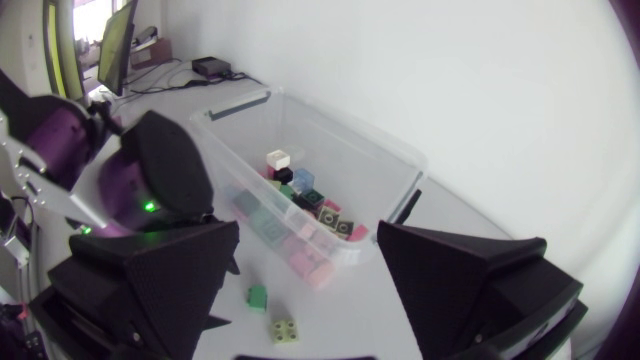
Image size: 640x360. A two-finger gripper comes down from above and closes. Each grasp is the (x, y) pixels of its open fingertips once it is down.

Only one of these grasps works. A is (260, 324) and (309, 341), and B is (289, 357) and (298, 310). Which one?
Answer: A

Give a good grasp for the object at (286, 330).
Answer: [[256, 322], [313, 341]]

